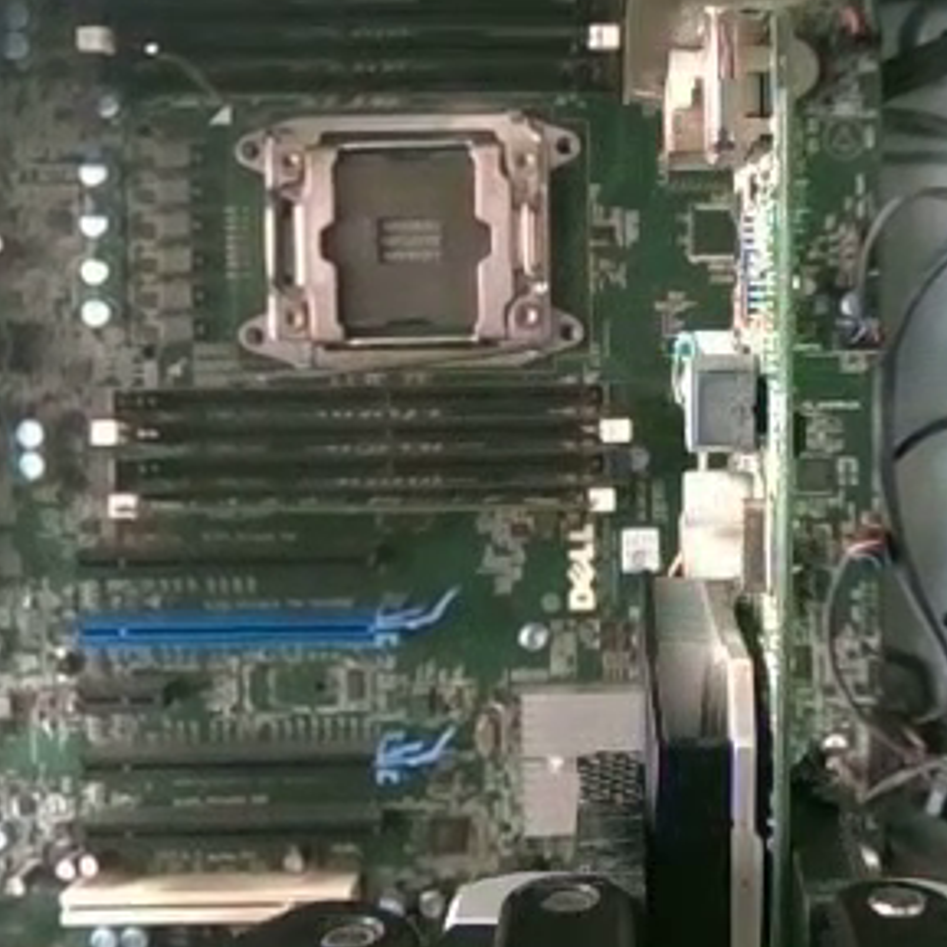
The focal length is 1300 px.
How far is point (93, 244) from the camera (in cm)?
38.6
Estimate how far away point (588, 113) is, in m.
0.39
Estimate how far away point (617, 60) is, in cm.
38.7
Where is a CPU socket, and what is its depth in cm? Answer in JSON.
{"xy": [404, 237], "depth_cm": 38.7}
